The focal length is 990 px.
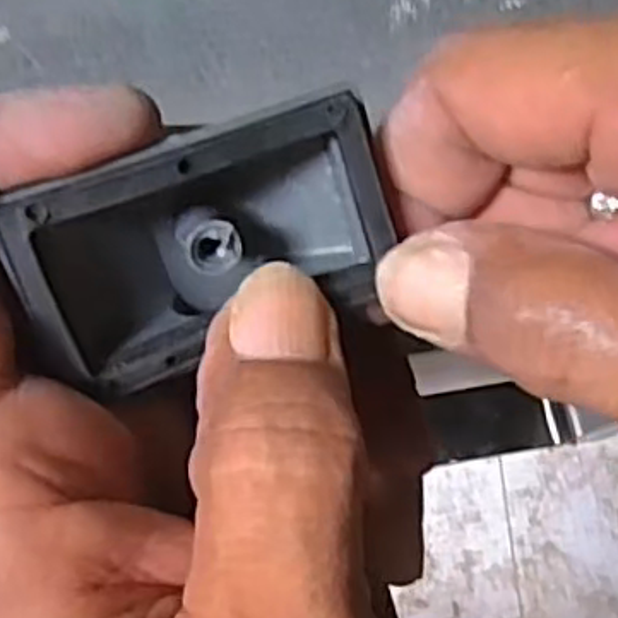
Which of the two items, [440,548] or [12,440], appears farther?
[440,548]

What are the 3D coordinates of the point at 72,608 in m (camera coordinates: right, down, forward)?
(-0.032, 0.041, 0.142)

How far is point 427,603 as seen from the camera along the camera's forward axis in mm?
645

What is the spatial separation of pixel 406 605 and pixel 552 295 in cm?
53.0

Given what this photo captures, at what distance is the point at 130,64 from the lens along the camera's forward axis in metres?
0.304

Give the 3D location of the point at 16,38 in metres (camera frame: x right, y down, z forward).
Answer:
(-0.089, -0.083, 0.311)

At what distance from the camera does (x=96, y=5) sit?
1.021ft

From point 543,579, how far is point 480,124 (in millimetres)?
542

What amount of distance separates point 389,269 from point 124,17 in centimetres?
18.0

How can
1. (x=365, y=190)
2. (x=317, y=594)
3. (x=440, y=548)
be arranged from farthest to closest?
(x=440, y=548)
(x=365, y=190)
(x=317, y=594)

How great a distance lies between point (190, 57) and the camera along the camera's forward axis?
304 millimetres

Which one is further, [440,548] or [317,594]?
[440,548]

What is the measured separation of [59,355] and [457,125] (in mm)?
73

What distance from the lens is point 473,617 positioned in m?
0.642

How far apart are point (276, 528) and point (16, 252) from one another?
5.8 cm

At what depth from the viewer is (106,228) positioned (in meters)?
0.178

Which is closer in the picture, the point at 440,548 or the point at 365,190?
the point at 365,190

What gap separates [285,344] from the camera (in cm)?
15.9

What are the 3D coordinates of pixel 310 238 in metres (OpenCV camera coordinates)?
(0.001, -0.013, 0.183)

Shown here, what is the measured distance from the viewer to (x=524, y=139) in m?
0.153

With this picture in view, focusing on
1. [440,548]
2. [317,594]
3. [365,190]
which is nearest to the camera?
[317,594]

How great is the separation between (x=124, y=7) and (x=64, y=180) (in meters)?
0.175

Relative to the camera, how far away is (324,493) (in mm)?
144
